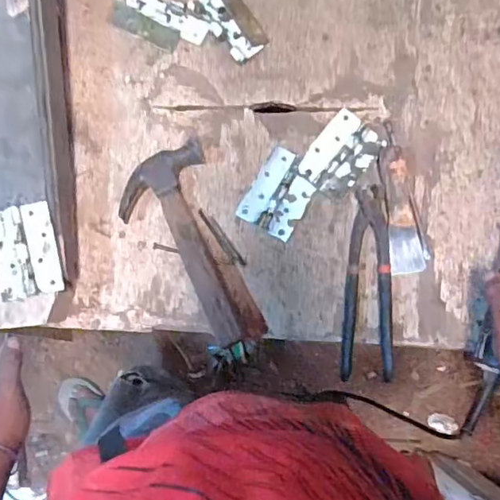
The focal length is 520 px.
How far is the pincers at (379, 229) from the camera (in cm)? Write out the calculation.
Edge pixels: (377, 186), (342, 380)
True span across the view ~ 22.4 cm
Span in pixels = sqrt((377 - 342)**2 + (380 - 186)**2) = 197 px
Depth = focal length * true span / span in pixels = 520 * 22.4 / 197 = 59.1 cm
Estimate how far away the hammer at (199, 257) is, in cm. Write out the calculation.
Edge pixels: (153, 154), (224, 348)
True span across the view ~ 23.8 cm
Span in pixels = sqrt((224 - 153)**2 + (348 - 154)**2) = 207 px
Depth = focal length * true span / span in pixels = 520 * 23.8 / 207 = 59.8 cm
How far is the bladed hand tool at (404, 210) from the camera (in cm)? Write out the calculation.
Edge pixels: (397, 146), (410, 274)
True span across the view ~ 14.8 cm
Span in pixels = sqrt((410 - 397)**2 + (274 - 146)**2) = 129 px
Depth = focal length * true span / span in pixels = 520 * 14.8 / 129 = 59.7 cm
